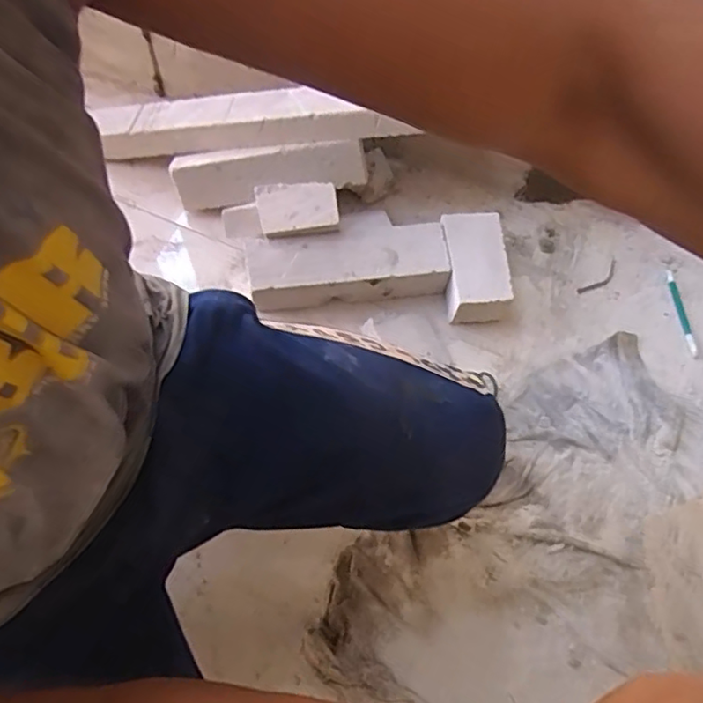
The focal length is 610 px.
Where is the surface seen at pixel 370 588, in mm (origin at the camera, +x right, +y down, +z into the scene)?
(24, 303, 772)

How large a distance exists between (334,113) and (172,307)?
0.43 metres

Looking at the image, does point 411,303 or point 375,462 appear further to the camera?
point 411,303

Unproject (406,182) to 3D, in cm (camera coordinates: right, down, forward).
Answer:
(9.7, -29.6, 106.3)

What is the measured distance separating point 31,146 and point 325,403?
0.41 m

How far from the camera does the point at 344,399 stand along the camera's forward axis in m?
0.58

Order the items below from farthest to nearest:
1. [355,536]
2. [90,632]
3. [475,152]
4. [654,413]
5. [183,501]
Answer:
[475,152] → [654,413] → [355,536] → [183,501] → [90,632]

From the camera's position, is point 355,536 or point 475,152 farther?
point 475,152

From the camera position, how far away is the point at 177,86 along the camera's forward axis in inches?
42.42

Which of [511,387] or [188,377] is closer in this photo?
[188,377]

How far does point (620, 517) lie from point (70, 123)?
0.81 metres

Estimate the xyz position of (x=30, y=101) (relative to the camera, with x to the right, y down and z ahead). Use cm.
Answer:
(-10.4, -8.1, 19.6)

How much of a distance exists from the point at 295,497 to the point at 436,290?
45.1 centimetres

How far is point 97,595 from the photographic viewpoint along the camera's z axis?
514 millimetres

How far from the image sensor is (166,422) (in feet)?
1.88

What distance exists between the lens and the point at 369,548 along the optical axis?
2.583 feet

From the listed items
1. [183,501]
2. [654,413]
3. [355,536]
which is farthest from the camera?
[654,413]

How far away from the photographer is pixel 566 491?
32.72 inches

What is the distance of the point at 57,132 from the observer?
0.690 feet

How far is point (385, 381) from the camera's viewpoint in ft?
1.92

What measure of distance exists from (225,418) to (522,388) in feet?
1.60

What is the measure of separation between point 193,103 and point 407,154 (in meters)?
0.36

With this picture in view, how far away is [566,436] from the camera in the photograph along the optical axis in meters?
0.86
